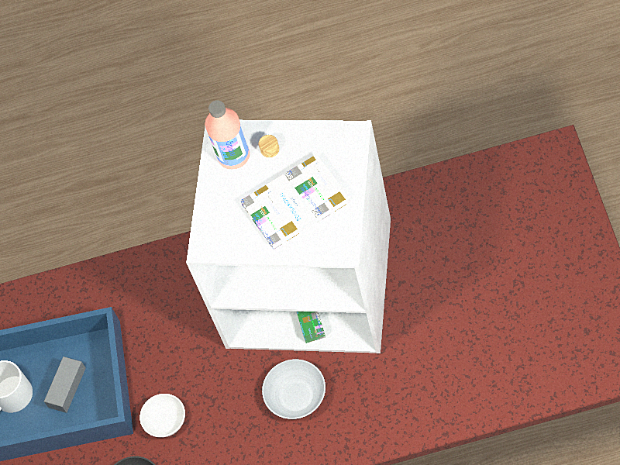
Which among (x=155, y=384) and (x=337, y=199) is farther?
(x=155, y=384)

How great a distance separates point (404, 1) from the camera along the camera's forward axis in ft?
15.955

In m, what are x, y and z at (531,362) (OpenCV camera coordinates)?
(0.450, 0.264, 3.314)

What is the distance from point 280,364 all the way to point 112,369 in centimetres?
36.6

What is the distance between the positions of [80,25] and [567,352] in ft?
7.374

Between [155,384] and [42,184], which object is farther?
[42,184]

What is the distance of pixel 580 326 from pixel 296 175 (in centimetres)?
69.6

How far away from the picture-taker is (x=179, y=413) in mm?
3358

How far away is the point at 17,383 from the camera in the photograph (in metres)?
3.443

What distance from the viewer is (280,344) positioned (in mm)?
3399

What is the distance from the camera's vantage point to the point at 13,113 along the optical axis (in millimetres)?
4870

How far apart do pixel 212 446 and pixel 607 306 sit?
33.73 inches

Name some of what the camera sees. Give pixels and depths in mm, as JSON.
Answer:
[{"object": "bowl", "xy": [294, 389], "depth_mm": 3354}]

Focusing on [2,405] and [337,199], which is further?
[2,405]

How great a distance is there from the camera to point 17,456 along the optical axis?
336.7cm

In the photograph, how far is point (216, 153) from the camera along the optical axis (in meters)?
3.108

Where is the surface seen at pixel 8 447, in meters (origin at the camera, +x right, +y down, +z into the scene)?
(-0.614, 0.437, 3.317)

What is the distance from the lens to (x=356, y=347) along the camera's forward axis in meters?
3.373
